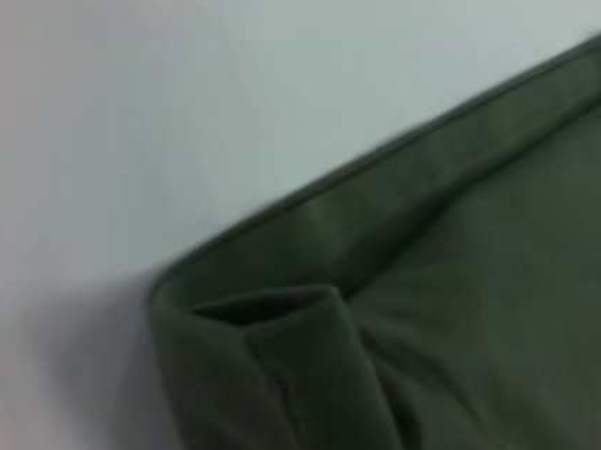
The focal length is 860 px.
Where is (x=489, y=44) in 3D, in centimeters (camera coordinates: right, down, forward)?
(7.7, -7.4, 35.3)

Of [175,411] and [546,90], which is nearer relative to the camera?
[175,411]

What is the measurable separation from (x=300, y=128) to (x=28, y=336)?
0.112m

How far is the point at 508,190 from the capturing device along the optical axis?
304mm

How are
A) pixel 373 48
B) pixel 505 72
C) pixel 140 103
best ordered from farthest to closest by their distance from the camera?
pixel 505 72 > pixel 373 48 > pixel 140 103

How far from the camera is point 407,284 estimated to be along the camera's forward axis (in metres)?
0.243

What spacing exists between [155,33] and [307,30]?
0.061 meters

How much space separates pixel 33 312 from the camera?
0.652ft

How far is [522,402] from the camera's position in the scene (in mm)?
246

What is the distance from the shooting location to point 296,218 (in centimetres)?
25.4

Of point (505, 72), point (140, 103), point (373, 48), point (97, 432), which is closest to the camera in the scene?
point (97, 432)

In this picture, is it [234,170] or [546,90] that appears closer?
[234,170]

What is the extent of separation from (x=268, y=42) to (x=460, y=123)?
85 mm

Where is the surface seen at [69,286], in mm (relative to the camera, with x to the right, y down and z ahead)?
(-56, 15, 206)

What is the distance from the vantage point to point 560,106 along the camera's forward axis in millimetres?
364

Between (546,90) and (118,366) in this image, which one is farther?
(546,90)

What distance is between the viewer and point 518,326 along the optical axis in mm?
257

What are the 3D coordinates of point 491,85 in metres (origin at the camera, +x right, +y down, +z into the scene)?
(0.076, -0.056, 0.345)

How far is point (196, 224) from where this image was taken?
0.770 ft

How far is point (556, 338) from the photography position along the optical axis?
0.267 metres

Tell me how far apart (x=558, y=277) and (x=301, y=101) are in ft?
0.329

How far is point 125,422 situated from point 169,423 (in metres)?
0.012
